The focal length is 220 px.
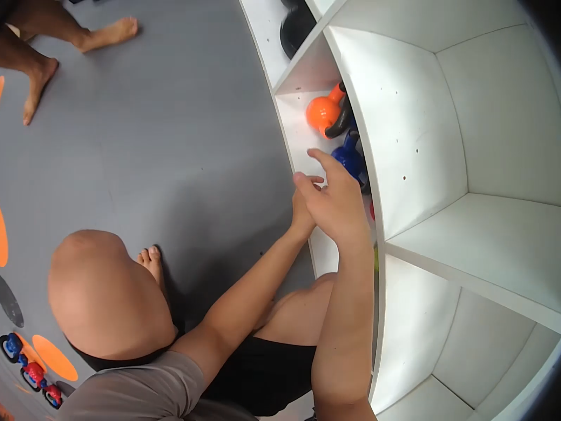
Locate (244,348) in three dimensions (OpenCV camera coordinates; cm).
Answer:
(-6.8, 27.9, 36.8)

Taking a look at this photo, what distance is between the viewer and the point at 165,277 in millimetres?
498

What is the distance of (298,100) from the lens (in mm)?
533

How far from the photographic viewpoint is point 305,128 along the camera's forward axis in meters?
0.553

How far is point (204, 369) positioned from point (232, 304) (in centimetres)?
12.5

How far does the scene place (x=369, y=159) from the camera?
265 millimetres

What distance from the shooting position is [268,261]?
1.154 feet

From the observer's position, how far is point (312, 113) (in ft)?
1.656

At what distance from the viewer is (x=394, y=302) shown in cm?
31.7

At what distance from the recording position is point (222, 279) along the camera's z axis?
521 millimetres

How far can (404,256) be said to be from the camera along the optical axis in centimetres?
23.6

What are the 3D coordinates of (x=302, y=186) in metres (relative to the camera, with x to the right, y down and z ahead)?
(0.027, -0.029, 0.260)

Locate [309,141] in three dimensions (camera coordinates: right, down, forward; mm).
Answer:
(80, -185, 557)
